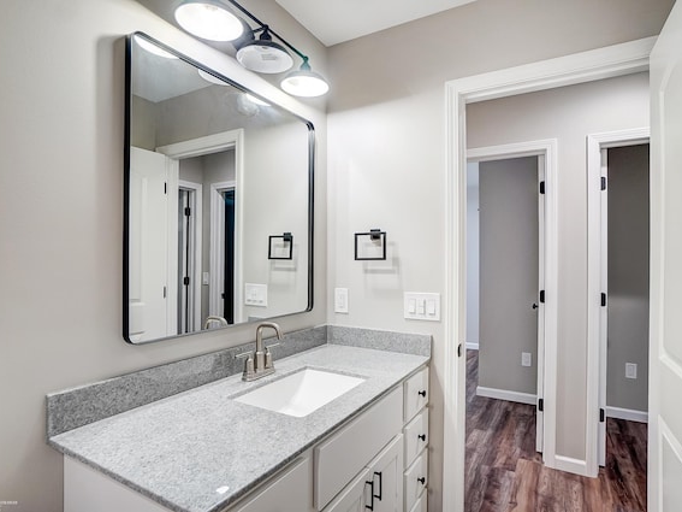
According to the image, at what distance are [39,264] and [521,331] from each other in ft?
11.5

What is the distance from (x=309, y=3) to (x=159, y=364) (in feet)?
5.34

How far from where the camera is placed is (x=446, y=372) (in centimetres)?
173

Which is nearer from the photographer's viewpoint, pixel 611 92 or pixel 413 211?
pixel 413 211

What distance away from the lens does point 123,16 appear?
1.17m

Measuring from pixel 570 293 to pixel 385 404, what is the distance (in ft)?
5.51

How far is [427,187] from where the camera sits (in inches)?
69.8

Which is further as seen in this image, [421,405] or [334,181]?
[334,181]

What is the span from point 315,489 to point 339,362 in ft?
2.25

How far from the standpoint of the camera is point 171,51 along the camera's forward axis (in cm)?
129

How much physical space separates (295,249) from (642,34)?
163cm

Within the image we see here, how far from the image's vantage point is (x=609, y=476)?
229 cm

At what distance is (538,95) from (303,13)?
1633 millimetres

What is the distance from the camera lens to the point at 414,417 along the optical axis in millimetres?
1598

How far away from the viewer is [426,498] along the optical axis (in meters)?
1.74

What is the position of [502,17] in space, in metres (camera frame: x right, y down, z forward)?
(0.70, -1.03, 1.62)

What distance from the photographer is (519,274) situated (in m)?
3.45

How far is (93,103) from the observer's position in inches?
43.3

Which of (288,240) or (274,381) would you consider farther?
(288,240)

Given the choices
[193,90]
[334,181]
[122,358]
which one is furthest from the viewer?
[334,181]

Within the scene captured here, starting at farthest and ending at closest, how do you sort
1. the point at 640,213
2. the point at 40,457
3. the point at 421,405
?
the point at 640,213, the point at 421,405, the point at 40,457

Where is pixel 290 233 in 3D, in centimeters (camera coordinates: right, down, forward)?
(-24, -11, 185)

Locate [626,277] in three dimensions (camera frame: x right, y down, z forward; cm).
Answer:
(236, 18, 307)
